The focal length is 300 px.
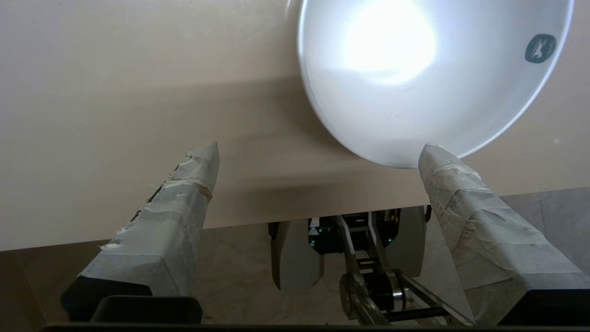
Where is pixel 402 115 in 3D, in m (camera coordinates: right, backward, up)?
(0.060, -0.166, 0.030)

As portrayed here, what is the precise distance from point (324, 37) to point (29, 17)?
6.20 inches

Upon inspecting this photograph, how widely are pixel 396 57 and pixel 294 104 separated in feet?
0.22

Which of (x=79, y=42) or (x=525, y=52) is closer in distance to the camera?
(x=525, y=52)

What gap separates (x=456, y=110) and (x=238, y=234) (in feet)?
4.05

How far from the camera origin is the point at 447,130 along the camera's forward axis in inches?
6.08

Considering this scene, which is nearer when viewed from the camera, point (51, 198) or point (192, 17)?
point (192, 17)

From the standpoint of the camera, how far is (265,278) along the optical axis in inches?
56.16

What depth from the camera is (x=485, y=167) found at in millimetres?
236

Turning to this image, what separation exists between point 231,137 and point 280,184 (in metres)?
0.05

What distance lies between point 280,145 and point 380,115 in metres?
0.07

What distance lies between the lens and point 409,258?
3.680ft

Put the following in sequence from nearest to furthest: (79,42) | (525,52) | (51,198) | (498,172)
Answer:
(525,52) → (79,42) → (51,198) → (498,172)

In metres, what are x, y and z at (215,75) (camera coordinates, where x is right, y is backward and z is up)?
(-0.048, -0.183, 0.057)

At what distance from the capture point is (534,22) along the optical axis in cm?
13.3

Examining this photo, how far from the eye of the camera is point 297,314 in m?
1.55

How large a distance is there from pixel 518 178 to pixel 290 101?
0.20 meters

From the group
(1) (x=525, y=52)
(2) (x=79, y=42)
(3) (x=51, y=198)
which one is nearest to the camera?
(1) (x=525, y=52)

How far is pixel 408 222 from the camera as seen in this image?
105.4 centimetres

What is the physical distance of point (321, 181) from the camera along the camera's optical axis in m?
0.22

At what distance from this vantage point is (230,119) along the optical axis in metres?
0.19

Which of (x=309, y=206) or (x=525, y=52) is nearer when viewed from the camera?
(x=525, y=52)

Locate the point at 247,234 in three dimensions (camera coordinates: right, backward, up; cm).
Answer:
(-20.6, -131.1, -28.2)
